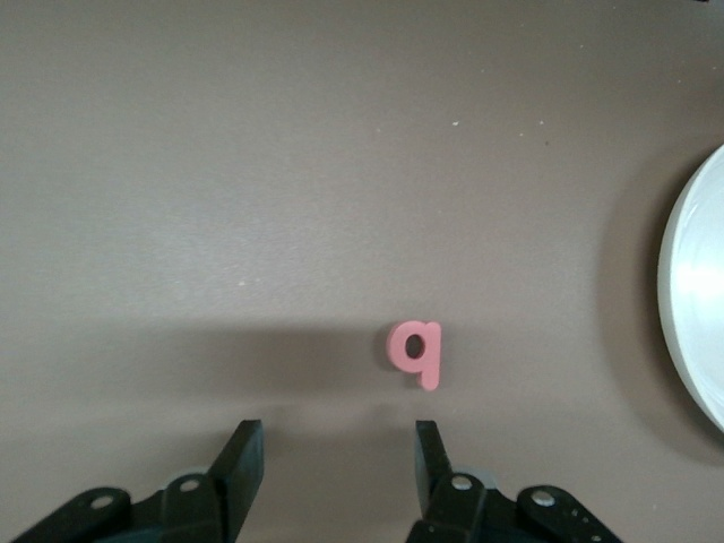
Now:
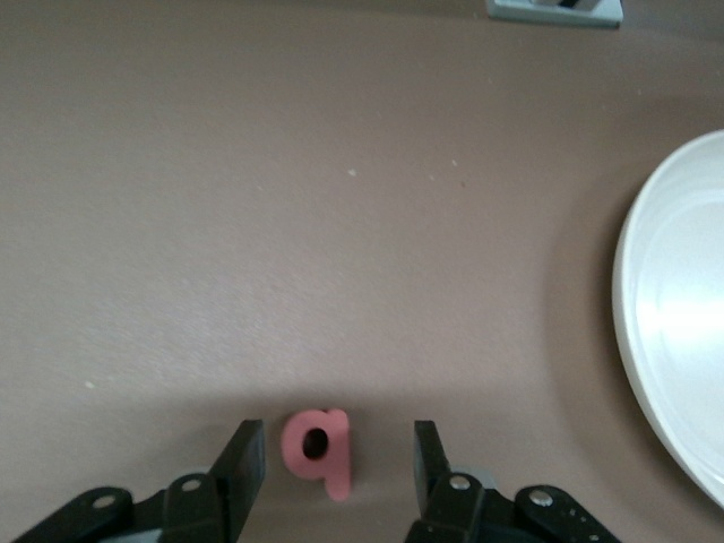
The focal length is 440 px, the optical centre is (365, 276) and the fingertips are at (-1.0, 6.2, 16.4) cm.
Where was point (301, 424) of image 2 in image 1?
[404, 330]
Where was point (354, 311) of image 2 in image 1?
[447, 245]
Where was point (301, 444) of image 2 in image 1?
[404, 345]
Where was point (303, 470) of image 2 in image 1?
[405, 364]
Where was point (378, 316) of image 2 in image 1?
[466, 250]
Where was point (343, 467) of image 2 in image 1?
[435, 365]
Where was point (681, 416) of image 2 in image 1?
[706, 374]
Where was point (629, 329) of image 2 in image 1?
[673, 301]
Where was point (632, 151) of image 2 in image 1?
[698, 125]
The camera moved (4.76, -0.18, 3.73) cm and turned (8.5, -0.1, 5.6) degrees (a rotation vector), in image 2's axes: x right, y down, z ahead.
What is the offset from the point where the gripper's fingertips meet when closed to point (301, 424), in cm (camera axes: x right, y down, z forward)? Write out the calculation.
In image 1: (404, 330)
Lens distortion: small
With the camera's turn undone = (404, 330) rotated by (-8.5, 0.1, -5.6) degrees = (414, 394)
Disparity in x = 414 - 301 = 113 px
Pixels from centre = 414 - 365 = 49 px
Depth = (focal length * move right - pixels from centre * move ahead) / disparity = (440 * 4.76 - 49 * 3.73) / 113 = (2094.4 - 182.77) / 113 = 1911.63 / 113 = 16.9 cm
Right of the camera = (x - centre x) * depth / focal length = (301 - 365) * 16.9 / 440 = -2.5 cm
Down from the camera = (y - centre y) * depth / focal length = (424 - 276) * 16.9 / 440 = 5.7 cm
From the fingertips = (right, down, depth) - fingertips = (-2.5, 5.7, 16.9) - (-1.0, 6.2, 16.4) = (-1.5, -0.5, 0.5) cm
Between the fingers? maybe
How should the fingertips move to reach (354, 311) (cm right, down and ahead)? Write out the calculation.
In image 1: (447, 245)
Lens distortion: small
With the camera's turn undone = (447, 245) rotated by (-8.5, 0.1, -5.6) degrees = (448, 302)
Disparity in x = 448 - 354 = 94 px
Pixels from centre = 448 - 365 = 83 px
Depth = (focal length * move right - pixels from centre * move ahead) / disparity = (440 * 4.76 - 83 * 3.73) / 94 = (2094.4 - 309.59) / 94 = 1784.81 / 94 = 19.0 cm
Right of the camera = (x - centre x) * depth / focal length = (354 - 365) * 19.0 / 440 = -0.5 cm
Down from the camera = (y - centre y) * depth / focal length = (311 - 276) * 19.0 / 440 = 1.5 cm
From the fingertips = (right, down, depth) - fingertips = (-0.5, 1.5, 19.0) - (-1.0, 6.2, 16.4) = (0.5, -4.7, 2.6) cm
Between the fingers? no
